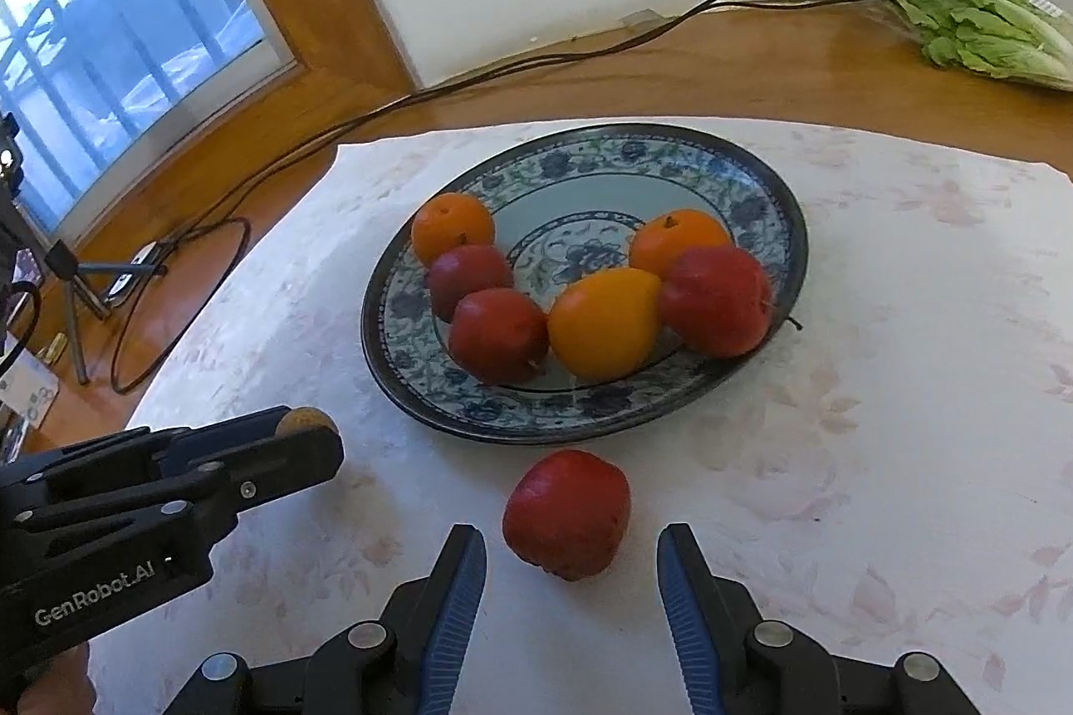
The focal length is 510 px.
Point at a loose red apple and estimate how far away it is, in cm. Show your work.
Location: (568, 526)
Edge pixels: (542, 568), (596, 456)
Apparent size = √((596 − 542)² + (568 − 456)²) = 124 px
Real size ≈ 3.1 cm
Distance = focal length × real size ÷ apparent size = 510 × 3.1 ÷ 124 = 12.8 cm
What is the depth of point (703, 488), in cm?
14.2
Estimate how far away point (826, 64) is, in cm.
28.3
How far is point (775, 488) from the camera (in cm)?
13.6
